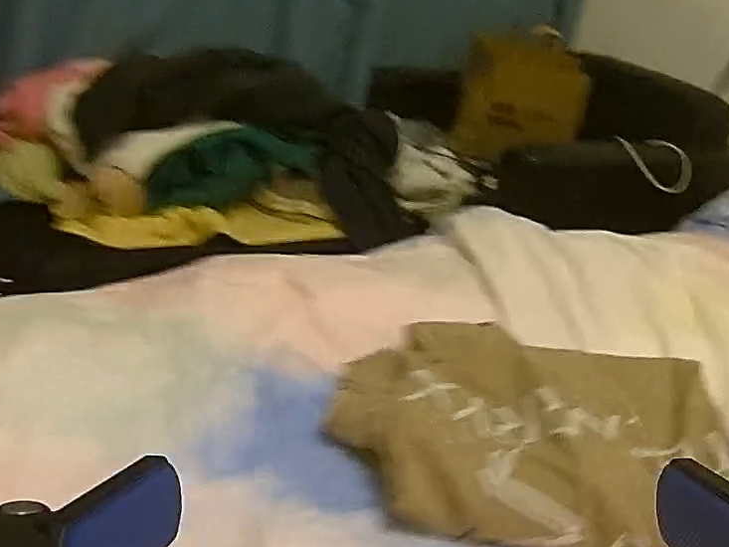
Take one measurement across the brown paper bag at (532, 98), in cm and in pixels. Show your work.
Real size ~ 29.2 cm
Edge pixels: (463, 83), (584, 109)
Size in the image = sqrt((584 - 463)**2 + (109 - 83)**2) = 124 px
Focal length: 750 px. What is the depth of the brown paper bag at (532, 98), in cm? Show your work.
Distance from the camera = focal length * real size / size in the image = 750 * 29.2 / 124 = 176.6 cm
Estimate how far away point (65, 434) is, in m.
0.460
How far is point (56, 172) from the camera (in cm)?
119.9
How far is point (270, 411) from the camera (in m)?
0.527
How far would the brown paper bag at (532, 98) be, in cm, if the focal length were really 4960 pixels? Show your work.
Distance from the camera = focal length * real size / size in the image = 4960 * 29.2 / 124 = 1168.0 cm
